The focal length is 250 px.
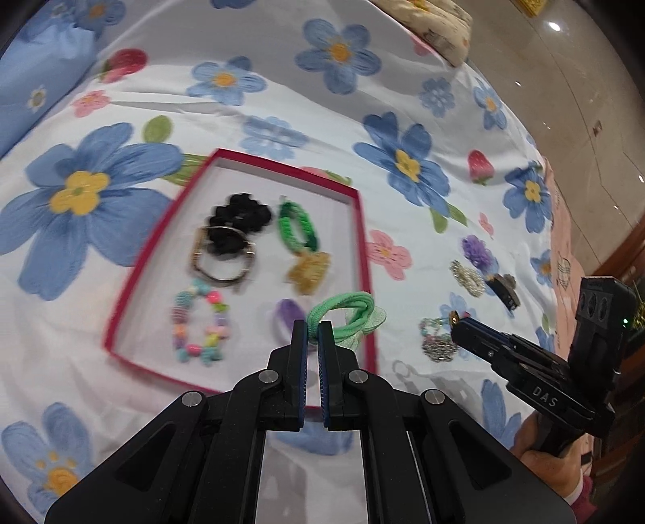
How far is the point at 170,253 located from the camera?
0.212m

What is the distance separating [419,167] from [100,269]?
0.623 meters

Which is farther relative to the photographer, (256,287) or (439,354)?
(439,354)

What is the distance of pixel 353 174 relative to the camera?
1.306 feet

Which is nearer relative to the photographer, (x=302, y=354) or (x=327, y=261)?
(x=302, y=354)

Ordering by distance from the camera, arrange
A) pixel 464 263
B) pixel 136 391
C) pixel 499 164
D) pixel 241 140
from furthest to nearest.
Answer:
pixel 499 164, pixel 464 263, pixel 241 140, pixel 136 391

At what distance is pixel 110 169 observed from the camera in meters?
0.222

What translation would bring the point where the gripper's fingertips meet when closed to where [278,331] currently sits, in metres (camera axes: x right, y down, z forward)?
(-0.028, 0.023, 0.081)

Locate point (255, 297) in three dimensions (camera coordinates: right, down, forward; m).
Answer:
(-0.051, 0.030, 0.223)

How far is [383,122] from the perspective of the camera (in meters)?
0.476

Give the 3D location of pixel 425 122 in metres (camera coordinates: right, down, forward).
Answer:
(0.283, -0.351, 0.493)

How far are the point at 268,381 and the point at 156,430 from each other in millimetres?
40

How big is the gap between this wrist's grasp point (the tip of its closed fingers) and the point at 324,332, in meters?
0.023

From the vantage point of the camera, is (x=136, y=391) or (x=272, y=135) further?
(x=272, y=135)

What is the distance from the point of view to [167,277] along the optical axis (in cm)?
19.8

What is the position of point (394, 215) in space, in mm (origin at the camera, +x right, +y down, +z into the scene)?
(134, -81, 383)

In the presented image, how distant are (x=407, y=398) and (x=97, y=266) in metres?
0.249

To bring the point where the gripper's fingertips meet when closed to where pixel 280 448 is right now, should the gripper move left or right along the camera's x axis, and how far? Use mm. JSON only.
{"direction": "left", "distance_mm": 22}

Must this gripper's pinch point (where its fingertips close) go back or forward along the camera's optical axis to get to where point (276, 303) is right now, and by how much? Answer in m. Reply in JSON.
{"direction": "forward", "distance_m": 0.097}

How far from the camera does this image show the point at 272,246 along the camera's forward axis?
26.6 centimetres

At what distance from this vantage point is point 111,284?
16.6 centimetres

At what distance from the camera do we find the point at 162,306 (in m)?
0.181

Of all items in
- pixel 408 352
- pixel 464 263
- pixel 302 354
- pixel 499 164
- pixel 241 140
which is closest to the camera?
pixel 302 354

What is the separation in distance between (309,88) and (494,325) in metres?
0.564

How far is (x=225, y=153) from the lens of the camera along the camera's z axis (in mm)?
305

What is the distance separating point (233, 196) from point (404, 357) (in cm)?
25.8

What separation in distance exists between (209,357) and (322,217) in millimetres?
224
